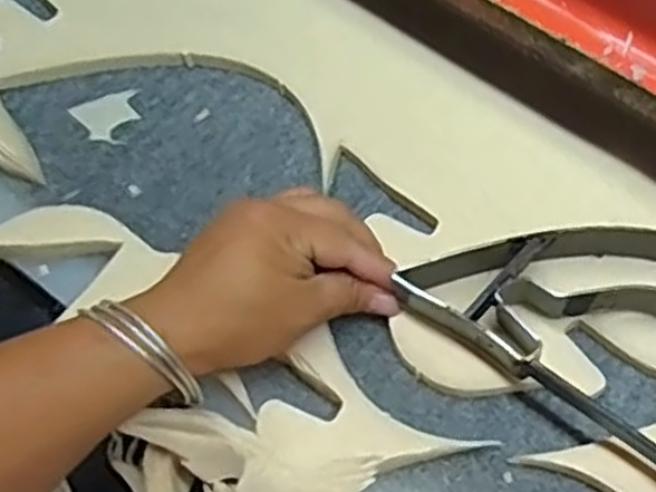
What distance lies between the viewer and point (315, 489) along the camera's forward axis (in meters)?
0.369

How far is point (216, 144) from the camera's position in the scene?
52.3 centimetres

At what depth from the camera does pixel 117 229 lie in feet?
1.588

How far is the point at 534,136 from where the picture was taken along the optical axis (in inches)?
18.80

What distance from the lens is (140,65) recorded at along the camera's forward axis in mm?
561

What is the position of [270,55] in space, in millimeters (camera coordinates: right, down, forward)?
(-31, -124, 564)

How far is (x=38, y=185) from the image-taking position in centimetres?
52.4

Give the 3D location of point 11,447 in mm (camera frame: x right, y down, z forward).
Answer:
(-122, 83, 366)

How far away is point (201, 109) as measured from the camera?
53.7cm

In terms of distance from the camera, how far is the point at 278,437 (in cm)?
41.1

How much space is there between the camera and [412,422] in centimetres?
42.2

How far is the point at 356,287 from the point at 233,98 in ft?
0.559

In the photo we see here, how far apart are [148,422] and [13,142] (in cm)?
20.9

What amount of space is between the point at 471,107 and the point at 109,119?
0.218 m

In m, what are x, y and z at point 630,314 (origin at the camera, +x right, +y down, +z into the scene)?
(0.161, 0.036, 0.406)
